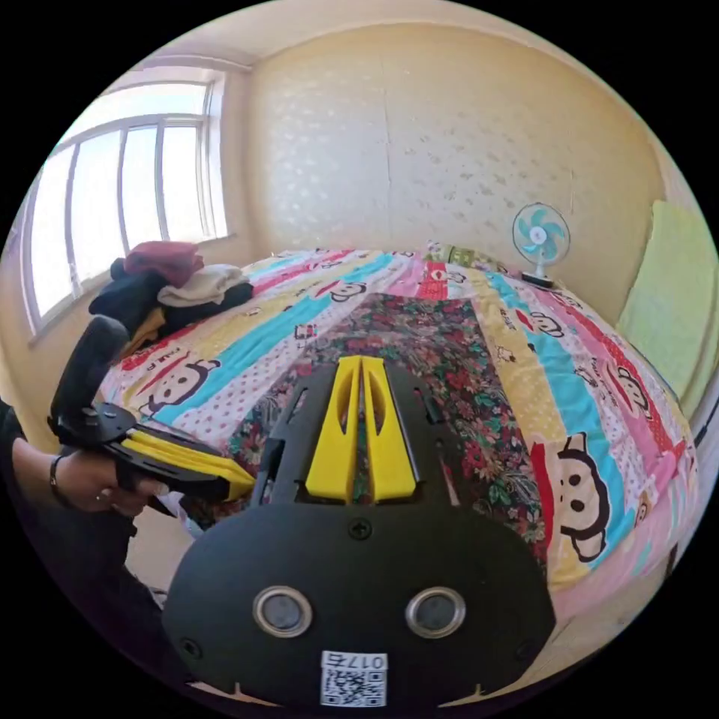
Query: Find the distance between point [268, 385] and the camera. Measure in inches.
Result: The camera is 13.6 in from point [268, 385].
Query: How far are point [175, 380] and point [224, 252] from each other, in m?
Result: Straight line: 1.904 m.
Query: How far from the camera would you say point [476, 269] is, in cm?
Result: It's 113.2 cm away.
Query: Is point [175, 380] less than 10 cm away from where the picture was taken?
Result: No
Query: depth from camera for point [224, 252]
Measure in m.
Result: I'd say 1.636 m.
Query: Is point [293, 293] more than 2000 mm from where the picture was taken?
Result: No
